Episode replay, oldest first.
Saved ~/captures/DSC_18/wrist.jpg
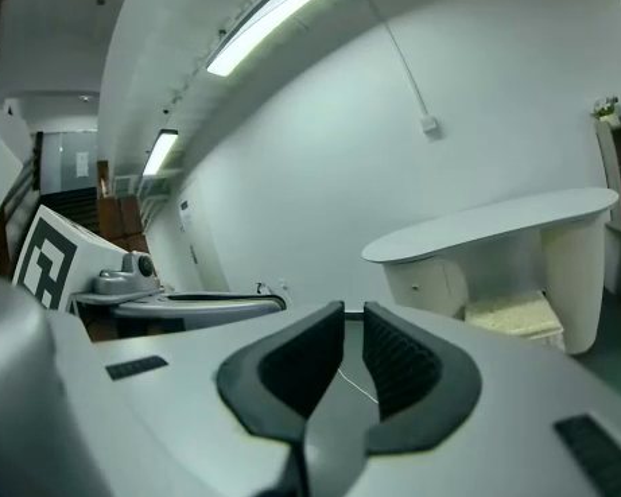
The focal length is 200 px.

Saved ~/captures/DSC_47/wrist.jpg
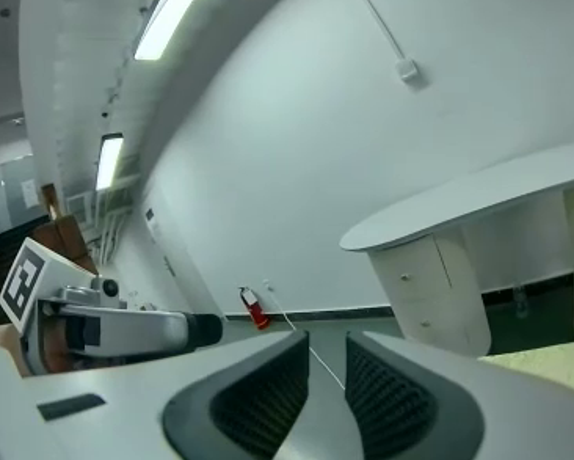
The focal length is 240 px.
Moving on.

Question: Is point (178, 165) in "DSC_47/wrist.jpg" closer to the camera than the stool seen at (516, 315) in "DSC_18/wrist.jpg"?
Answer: No.

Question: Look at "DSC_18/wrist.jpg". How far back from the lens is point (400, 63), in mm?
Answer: Roughly 823 millimetres.

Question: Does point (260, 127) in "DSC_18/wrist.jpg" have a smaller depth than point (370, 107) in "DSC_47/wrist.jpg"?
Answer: No.

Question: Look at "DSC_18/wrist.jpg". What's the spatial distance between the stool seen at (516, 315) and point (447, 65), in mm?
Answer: Roughly 1301 millimetres.

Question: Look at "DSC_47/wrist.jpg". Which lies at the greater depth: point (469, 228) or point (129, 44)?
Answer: Point (129, 44).

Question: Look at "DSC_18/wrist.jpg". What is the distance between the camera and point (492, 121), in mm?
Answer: Roughly 672 millimetres.

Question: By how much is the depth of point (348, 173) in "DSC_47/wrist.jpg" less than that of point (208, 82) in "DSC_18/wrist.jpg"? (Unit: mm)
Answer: 276 millimetres.

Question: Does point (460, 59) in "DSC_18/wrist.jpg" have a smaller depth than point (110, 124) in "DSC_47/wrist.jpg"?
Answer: Yes.

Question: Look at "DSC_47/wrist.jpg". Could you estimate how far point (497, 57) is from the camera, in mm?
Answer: Roughly 554 millimetres.

